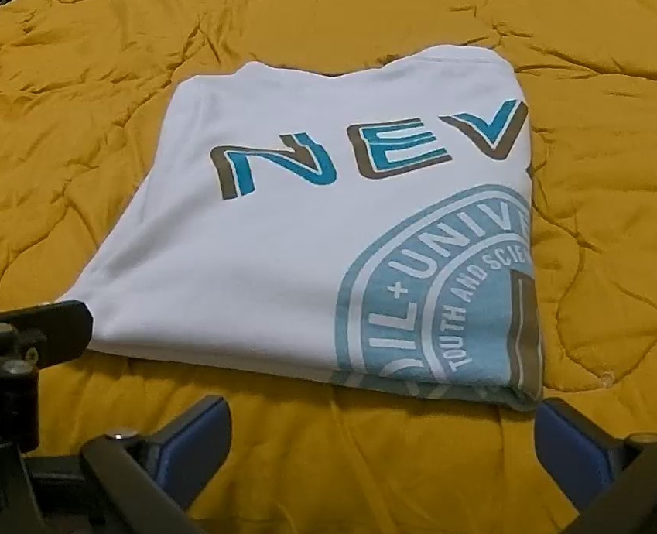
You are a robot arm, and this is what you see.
i need the depth for the point at <70, 107>
A. 295 mm B. 533 mm C. 964 mm D. 1742 mm
B.
Which one is closer to the lens, the point at <325, 17> or the point at <440, 100>, in this image?
A. the point at <325, 17> B. the point at <440, 100>
B.
How far does the camera sit from the point at <89, 223>?
A. 368 mm B. 1037 mm C. 219 mm D. 618 mm
A.
Give the depth of the point at <1, 172> relative to the camera.
A. 758 mm B. 462 mm C. 281 mm D. 1246 mm
B.
